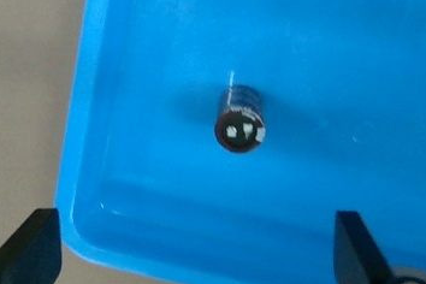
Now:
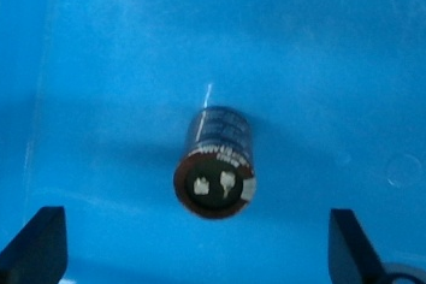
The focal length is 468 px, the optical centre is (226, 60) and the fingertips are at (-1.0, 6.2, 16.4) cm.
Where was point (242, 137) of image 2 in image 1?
[256, 103]
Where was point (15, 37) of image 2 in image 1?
[113, 34]
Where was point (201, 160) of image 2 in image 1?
[232, 116]
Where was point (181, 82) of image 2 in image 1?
[215, 68]
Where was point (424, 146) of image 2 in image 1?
[378, 116]
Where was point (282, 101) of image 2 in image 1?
[283, 83]
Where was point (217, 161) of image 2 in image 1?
[241, 116]
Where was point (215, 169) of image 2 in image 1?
[240, 121]
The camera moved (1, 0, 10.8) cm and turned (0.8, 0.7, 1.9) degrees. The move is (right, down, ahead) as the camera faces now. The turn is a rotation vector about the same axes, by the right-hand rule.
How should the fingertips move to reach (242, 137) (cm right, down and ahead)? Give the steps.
Same point in image 1: (256, 103)
Lens distortion: small
Without the rotation = (256, 103) rotated by (-0.8, -0.7, -1.9) degrees = (252, 109)
Disparity in y = 109 - 137 = -28 px
Pixels from centre = 109 - 60 = 49 px
Depth = (focal length × move down - pixels from centre × move ahead) / disparity = (468 × 0 - 49 × 10.8) / (-28) = (0 - 529.2) / (-28) = -529.2 / (-28) = 18.9 cm
Right of the camera = (x - centre x) × depth / focal length = (242 - 226) × 18.9 / 468 = 0.6 cm
Down from the camera = (y - centre y) × depth / focal length = (137 - 60) × 18.9 / 468 = 3.1 cm
Offset = (right, down, depth) - fingertips = (0.6, 3.1, 18.9) - (-1.0, 6.2, 16.4) = (1.6, -3.1, 2.5) cm
Between the fingers? no
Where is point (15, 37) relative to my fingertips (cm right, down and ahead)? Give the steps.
Same point in image 1: (113, 34)
Lens distortion: small
Without the rotation = (113, 34) rotated by (-0.8, -0.7, -1.9) degrees = (106, 44)
Disparity in x = 106 - 15 = 91 px
Pixels from centre = 106 - 226 = -120 px
Depth = (focal length × move right - pixels from centre × move ahead) / disparity = (468 × 1 - (-120) × 10.8) / 91 = (468 - (-1296)) / 91 = 1764 / 91 = 19.4 cm
Right of the camera = (x - centre x) × depth / focal length = (15 - 226) × 19.4 / 468 = -8.7 cm
Down from the camera = (y - centre y) × depth / focal length = (37 - 60) × 19.4 / 468 = -1.0 cm
Offset = (right, down, depth) - fingertips = (-8.7, -1.0, 19.4) - (-1.0, 6.2, 16.4) = (-7.7, -7.2, 3.0) cm
Between the fingers? no
